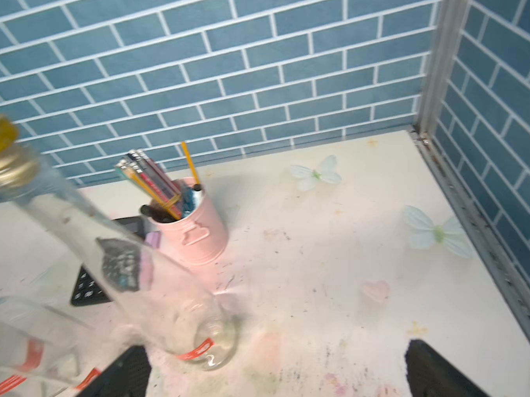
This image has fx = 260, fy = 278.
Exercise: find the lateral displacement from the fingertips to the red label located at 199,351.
Left: 0.082 m.
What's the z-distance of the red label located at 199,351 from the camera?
0.303 m.
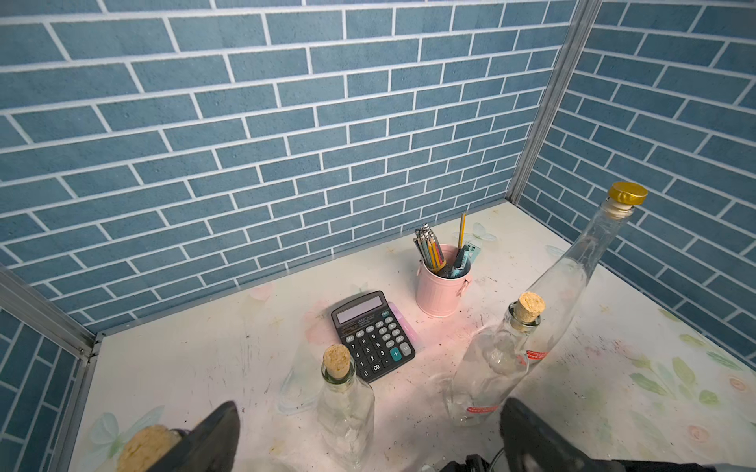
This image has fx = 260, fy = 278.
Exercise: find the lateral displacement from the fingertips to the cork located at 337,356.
Left: 0.027 m.
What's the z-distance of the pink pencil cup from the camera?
0.518 m.
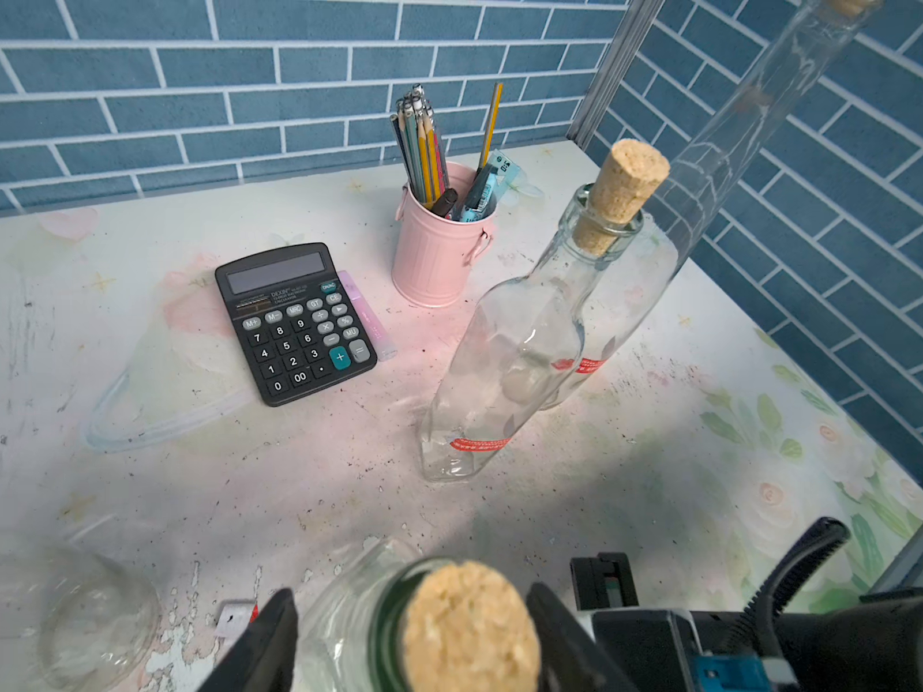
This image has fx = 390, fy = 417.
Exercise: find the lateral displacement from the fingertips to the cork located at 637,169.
Right: 0.081 m.
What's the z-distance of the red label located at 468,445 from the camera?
0.284 m.
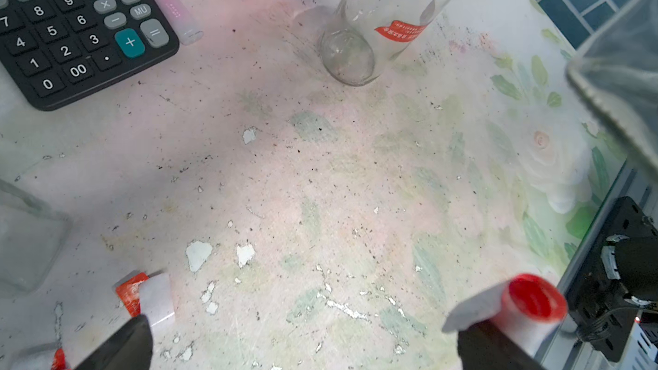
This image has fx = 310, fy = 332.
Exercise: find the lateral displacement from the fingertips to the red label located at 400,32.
Right: 0.078 m.
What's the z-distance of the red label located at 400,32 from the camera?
0.254 m.
